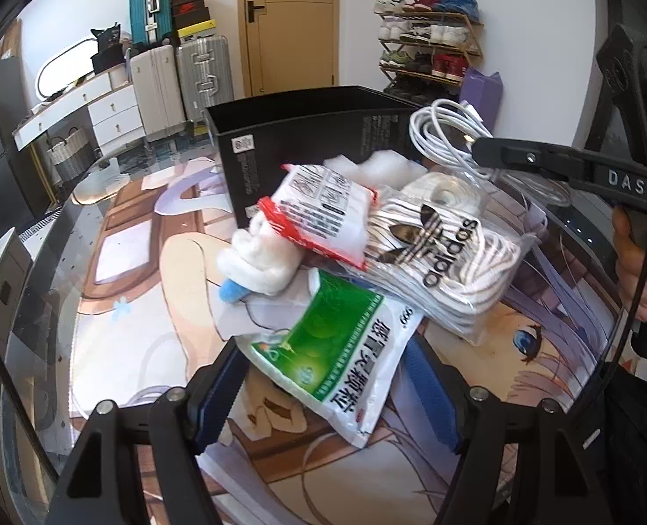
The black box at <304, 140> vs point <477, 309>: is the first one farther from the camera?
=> Yes
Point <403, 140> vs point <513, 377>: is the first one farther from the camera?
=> Yes
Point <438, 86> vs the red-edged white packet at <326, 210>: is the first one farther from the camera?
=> Yes
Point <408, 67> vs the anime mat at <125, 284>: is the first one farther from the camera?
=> Yes
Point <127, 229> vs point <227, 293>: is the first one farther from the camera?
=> Yes
